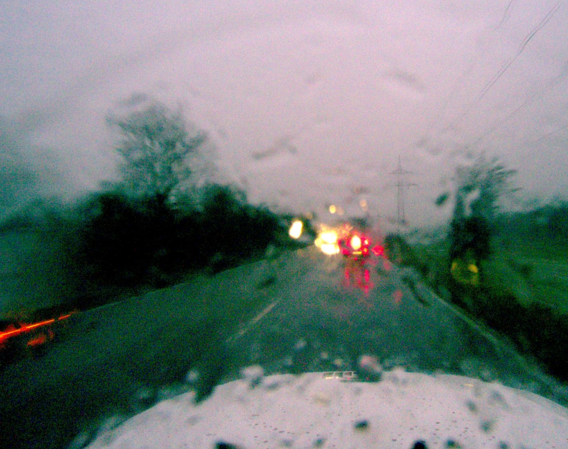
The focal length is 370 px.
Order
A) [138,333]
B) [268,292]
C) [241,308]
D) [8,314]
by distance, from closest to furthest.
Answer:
[8,314], [138,333], [241,308], [268,292]

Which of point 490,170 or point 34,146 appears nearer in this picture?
point 34,146

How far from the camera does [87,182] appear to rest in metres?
4.89

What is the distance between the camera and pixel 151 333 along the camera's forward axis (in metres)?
6.15

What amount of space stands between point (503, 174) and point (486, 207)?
1.82 m

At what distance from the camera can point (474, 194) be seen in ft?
60.2

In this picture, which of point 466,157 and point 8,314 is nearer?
point 8,314

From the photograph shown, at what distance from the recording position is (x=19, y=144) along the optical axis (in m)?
4.06

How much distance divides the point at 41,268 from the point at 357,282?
699 inches

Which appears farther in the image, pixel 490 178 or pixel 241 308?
pixel 490 178

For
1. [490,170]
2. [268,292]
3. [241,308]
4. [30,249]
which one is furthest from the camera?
[490,170]

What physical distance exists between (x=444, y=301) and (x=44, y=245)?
730 centimetres

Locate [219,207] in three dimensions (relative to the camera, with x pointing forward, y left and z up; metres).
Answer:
(32.23, 4.93, 1.38)

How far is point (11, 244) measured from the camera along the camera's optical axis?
382 cm

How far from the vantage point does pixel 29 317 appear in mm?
4002

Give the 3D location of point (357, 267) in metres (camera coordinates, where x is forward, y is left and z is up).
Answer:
(20.31, -4.35, -2.41)

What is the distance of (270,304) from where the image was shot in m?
8.16

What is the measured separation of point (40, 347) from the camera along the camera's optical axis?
4.03 meters

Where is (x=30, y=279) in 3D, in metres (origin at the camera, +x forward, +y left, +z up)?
(4.02, 2.36, -0.53)

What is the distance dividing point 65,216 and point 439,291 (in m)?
8.27

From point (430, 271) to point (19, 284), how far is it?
1194 centimetres

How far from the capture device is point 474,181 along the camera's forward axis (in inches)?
737

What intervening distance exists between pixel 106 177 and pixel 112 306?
1612 mm
